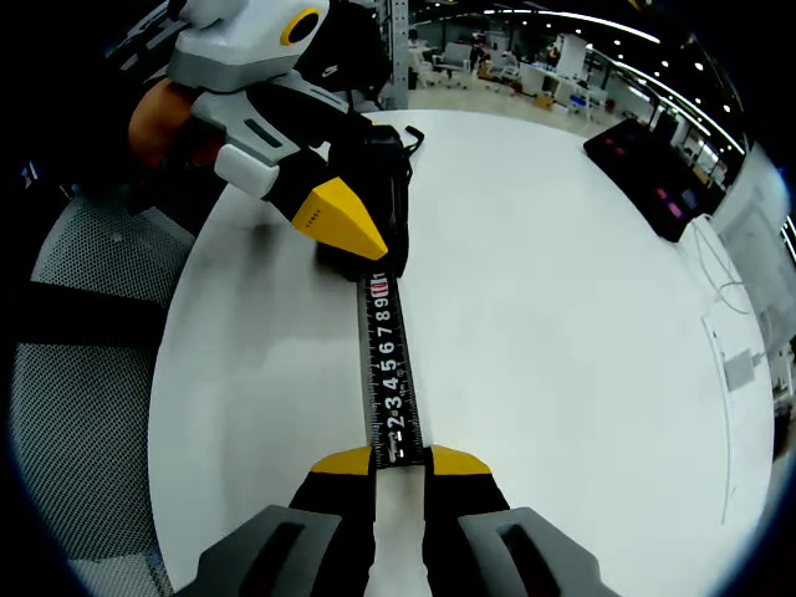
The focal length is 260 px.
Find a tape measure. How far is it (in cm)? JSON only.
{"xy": [396, 438], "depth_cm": 10.9}
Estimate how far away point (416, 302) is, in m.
0.172
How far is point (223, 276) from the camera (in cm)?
19.2
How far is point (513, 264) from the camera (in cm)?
18.3
